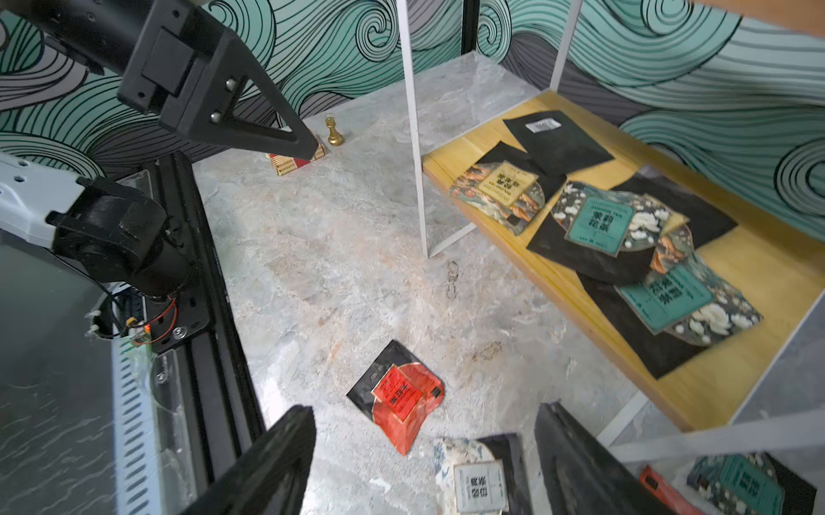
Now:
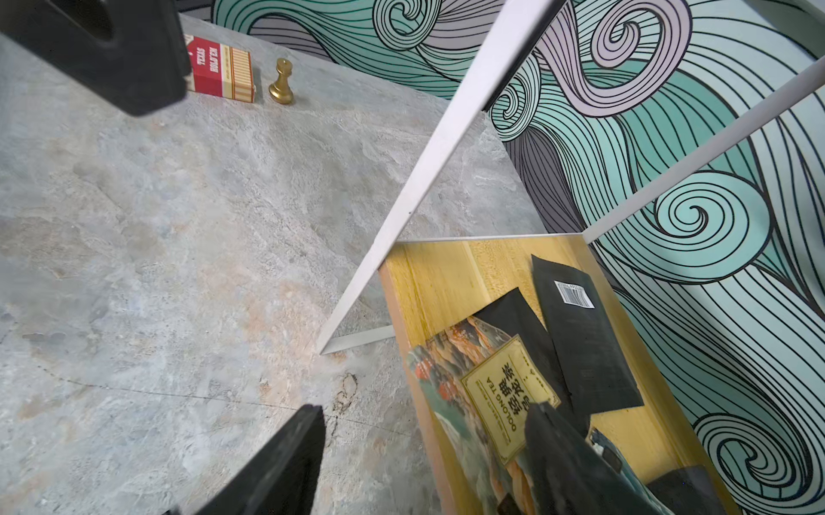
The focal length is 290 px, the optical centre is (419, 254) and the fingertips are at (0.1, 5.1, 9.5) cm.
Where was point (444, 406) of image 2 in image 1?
[470, 198]
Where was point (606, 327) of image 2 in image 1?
[574, 130]
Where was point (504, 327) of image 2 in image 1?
[496, 160]
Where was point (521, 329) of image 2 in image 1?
[507, 157]
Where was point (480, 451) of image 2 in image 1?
[492, 206]
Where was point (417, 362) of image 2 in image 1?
[452, 190]
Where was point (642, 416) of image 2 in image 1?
[612, 164]
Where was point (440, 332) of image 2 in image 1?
[459, 176]
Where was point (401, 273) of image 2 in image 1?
[432, 165]
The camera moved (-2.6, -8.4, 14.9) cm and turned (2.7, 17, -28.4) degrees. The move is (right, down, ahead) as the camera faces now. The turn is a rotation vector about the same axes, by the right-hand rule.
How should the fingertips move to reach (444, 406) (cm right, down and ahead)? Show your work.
In image 1: (470, 198)
Lens distortion: small, but non-square pixels can throw off triangulation
Depth by eye ~ 12.2 cm
Right of the camera ~ 1.0 cm
Down from the camera ~ 6.0 cm
From the fingertips = (right, down, depth) - fingertips = (1.0, 6.0, 12.2) - (0.1, 5.1, 9.5) = (0.9, 0.9, 2.7) cm
Between the fingers? no
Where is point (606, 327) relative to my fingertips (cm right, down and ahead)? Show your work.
In image 1: (574, 130)
Lens distortion: small, but non-square pixels can throw off triangulation
Depth by eye ~ 20.1 cm
Right of the camera ~ 12.9 cm
Down from the camera ~ 4.7 cm
From the fingertips = (right, down, depth) - fingertips = (12.9, 4.7, 20.1) - (0.1, 5.1, 9.5) = (12.8, -0.4, 10.6) cm
Between the fingers? no
